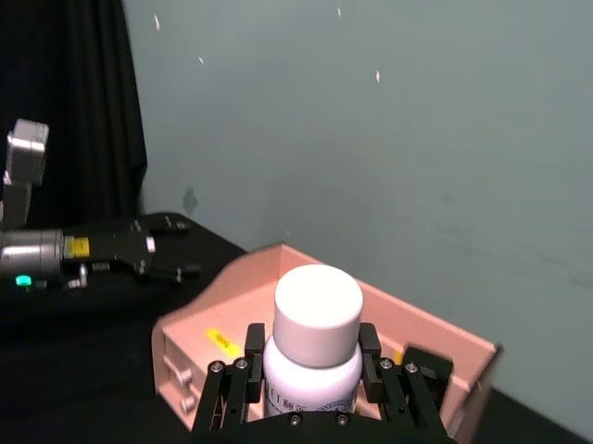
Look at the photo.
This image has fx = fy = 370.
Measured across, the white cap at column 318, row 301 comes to 1.2 inches.
